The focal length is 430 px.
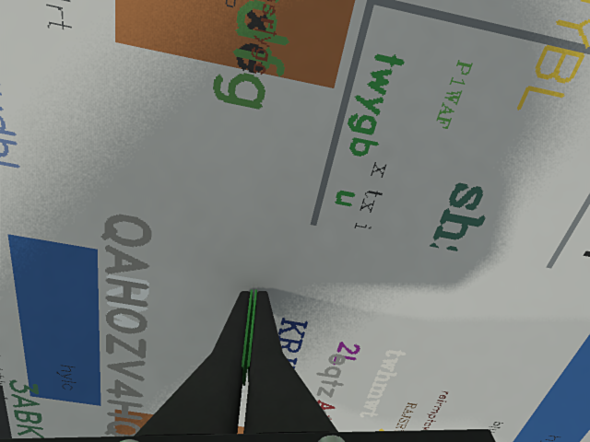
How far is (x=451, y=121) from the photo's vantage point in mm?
103

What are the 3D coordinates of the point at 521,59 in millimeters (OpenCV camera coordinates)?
(51, -36, 96)

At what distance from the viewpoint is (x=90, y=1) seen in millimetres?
91

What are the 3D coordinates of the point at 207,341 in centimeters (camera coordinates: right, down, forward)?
(-2.8, 3.9, 13.8)

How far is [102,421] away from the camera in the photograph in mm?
157

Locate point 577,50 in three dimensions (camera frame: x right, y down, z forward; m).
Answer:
(0.062, -0.038, 0.095)

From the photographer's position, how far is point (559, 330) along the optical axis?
0.440 ft

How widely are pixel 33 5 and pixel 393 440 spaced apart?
0.372 feet

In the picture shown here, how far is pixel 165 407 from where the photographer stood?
0.085 m

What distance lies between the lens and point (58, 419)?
6.17 inches

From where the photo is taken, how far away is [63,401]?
5.98 inches

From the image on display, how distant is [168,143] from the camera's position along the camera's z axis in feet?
0.347

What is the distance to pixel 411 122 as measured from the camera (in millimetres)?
103
